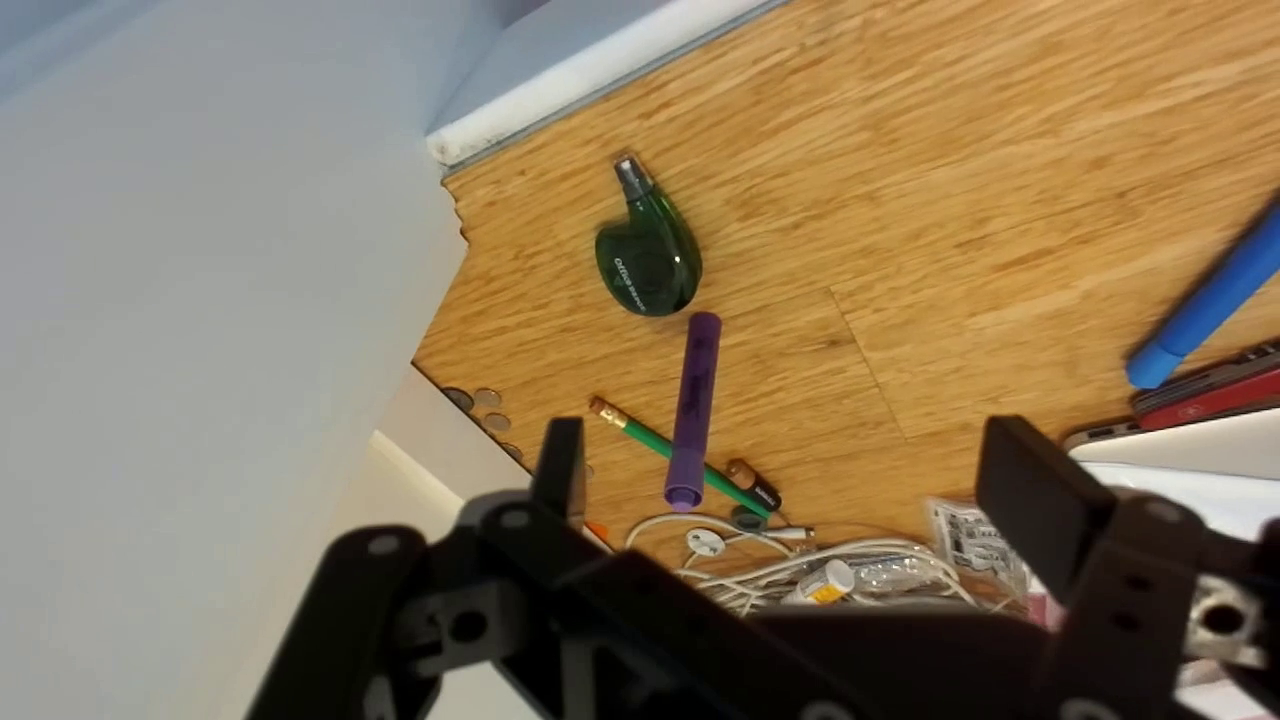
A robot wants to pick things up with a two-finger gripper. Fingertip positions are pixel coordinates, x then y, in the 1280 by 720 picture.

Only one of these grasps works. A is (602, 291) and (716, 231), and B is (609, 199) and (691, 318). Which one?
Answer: A

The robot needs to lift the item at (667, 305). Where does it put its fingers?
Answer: [[577, 267], [725, 235]]

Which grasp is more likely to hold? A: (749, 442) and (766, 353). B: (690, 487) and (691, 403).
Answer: B

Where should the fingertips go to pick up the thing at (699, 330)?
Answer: [[646, 448], [733, 445]]

